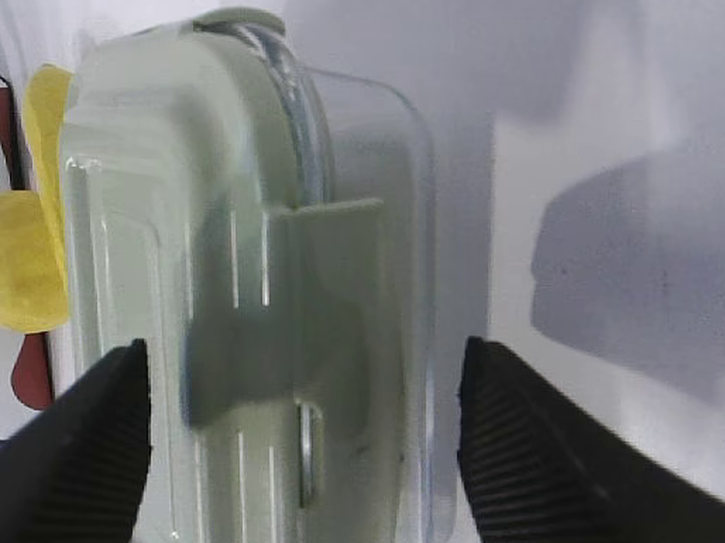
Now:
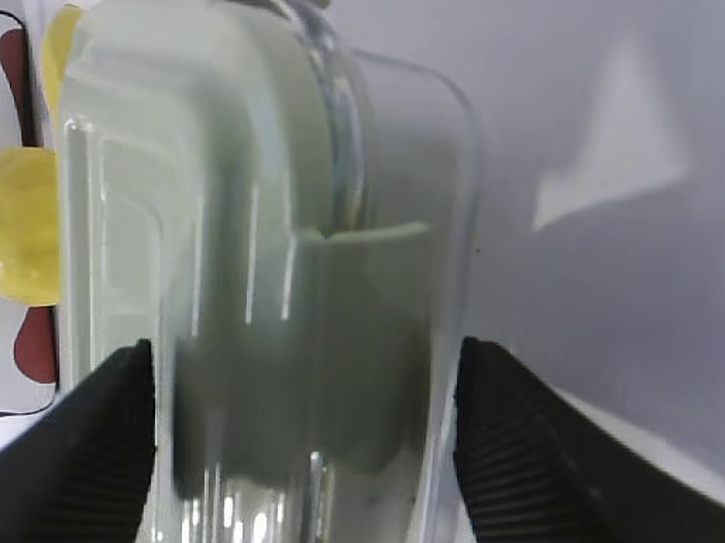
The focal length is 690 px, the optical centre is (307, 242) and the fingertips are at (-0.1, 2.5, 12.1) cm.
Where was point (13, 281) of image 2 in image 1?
[8, 310]
